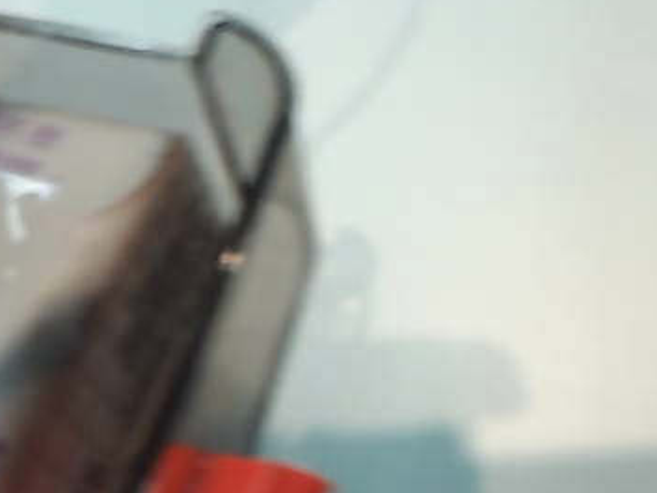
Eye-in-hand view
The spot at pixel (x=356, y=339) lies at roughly 30.9 centimetres from the camera.
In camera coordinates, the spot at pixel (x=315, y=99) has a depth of 37.4 centimetres.
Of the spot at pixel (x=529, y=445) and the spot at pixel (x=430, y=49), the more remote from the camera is the spot at pixel (x=430, y=49).
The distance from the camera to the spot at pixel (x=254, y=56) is 13.5 centimetres.
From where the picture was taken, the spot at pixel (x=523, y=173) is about 34.0 centimetres away.
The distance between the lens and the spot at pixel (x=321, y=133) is 36.4 centimetres.
